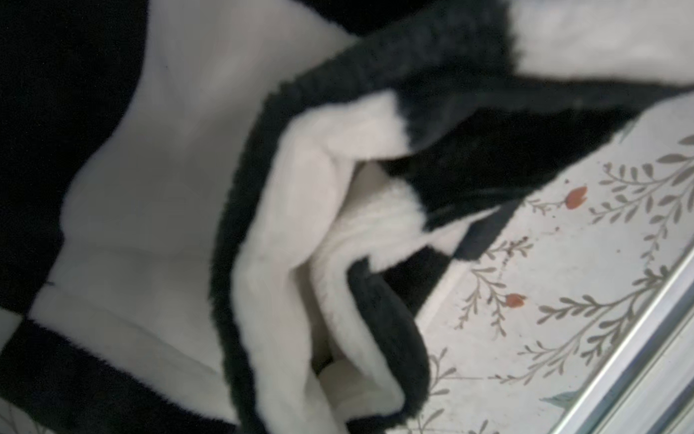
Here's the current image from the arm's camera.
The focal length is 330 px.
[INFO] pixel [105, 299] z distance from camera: 0.121 metres
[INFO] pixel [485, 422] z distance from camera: 0.152 metres
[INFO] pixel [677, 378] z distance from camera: 0.151 metres
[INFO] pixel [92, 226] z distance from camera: 0.113 metres
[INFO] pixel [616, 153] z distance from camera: 0.129 metres
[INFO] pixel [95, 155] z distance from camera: 0.107 metres
